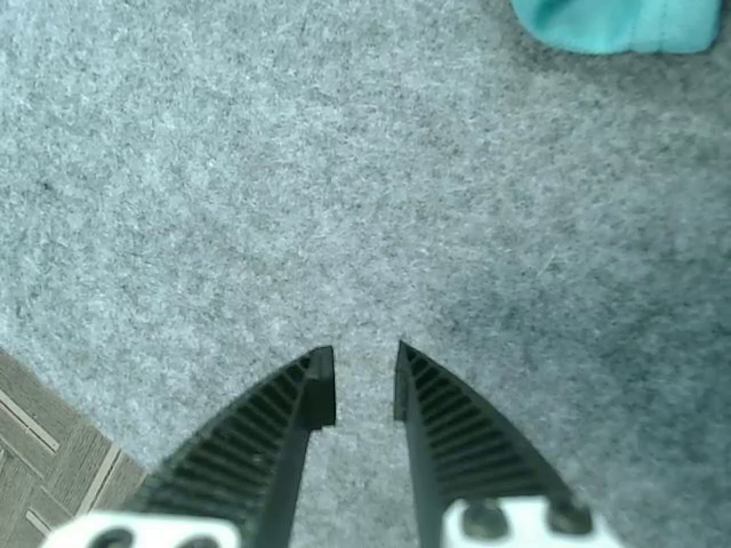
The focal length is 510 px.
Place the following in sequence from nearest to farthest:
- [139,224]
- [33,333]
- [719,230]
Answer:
[719,230] < [139,224] < [33,333]

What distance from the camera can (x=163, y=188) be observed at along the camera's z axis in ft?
0.64

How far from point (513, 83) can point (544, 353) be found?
0.08 meters

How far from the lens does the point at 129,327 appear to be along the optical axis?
0.668 ft

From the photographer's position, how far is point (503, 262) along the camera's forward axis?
155 mm

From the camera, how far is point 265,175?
179mm

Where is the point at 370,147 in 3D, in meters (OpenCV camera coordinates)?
(0.002, -0.041, 0.166)

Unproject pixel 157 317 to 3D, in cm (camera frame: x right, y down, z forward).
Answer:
(-7.9, 1.6, 19.9)

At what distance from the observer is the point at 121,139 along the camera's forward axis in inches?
7.79

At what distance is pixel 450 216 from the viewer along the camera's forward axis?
0.16 m

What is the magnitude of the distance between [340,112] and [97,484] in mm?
1198

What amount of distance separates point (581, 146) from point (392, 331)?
7.9 centimetres

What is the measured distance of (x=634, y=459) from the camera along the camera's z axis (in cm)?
14.7

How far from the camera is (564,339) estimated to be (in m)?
0.15

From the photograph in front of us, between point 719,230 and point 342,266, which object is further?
point 342,266

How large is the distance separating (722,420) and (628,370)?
1.02 inches

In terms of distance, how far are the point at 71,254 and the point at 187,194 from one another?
0.202ft

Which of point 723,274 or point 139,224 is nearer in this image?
point 723,274

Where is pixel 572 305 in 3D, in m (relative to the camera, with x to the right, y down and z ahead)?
(0.060, 0.009, 0.149)

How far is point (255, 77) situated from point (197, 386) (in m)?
0.12

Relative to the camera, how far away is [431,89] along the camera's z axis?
158mm

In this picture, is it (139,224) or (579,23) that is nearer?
(579,23)

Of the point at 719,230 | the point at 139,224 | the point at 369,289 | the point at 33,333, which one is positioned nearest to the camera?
the point at 719,230
